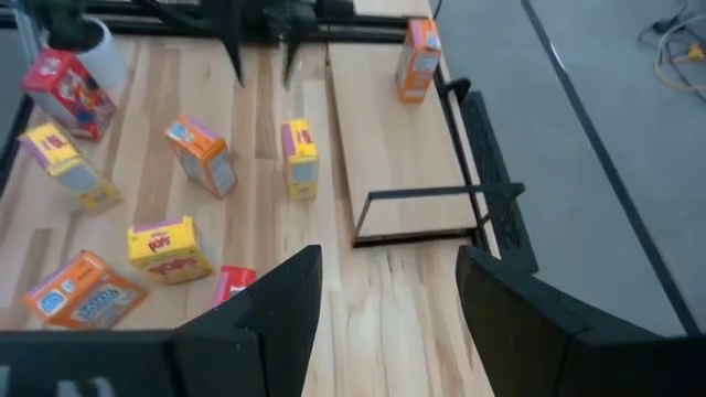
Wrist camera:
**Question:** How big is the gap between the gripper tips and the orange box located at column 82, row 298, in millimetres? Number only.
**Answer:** 420

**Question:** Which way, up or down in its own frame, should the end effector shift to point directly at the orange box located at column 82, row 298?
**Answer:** down

